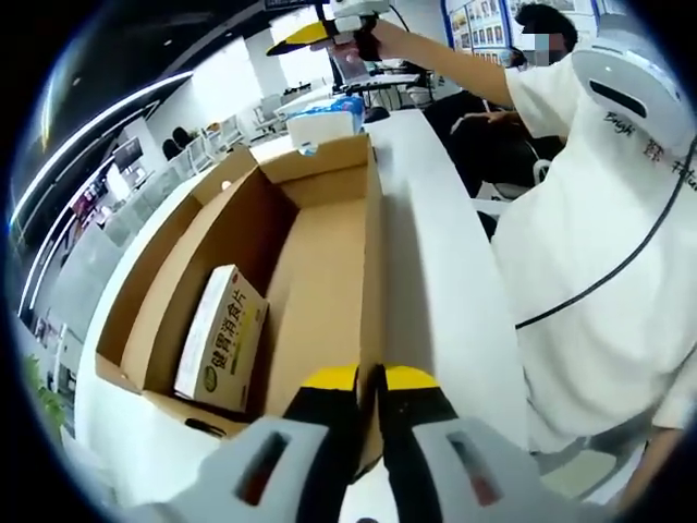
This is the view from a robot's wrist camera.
### How far is the surface at (318, 317) from where the picture was taken? Round it.
21 cm.

### How far is the surface at (268, 270) from where the picture was taken? Round it.
26 cm.

### How far is the surface at (427, 158) from where the picture was taken? Round it.
37 cm.

### How far is the surface at (236, 362) from where the picture was taken? Round it.
16 cm.

### How far is the surface at (395, 141) from where the picture was taken? Round it.
45 cm.

### How far is the surface at (218, 387) from where the picture was taken? Round it.
13 cm.

### I'd like to know the distance between the surface at (218, 387) and the surface at (427, 158). Round it.
43 cm.

### The surface at (505, 243) is how far from the camera? Round it.
22 cm.

